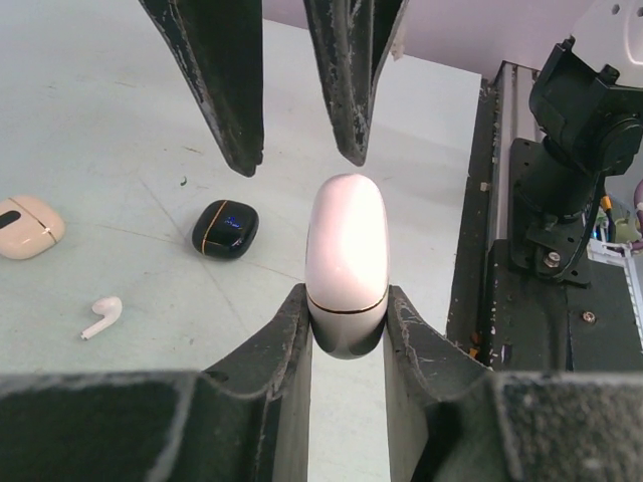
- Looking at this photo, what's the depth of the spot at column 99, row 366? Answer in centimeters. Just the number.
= 28.2
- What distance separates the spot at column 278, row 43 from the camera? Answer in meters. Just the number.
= 0.599
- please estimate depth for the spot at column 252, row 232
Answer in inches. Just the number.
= 13.6
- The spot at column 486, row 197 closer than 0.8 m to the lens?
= yes
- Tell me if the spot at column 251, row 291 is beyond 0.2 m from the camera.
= yes
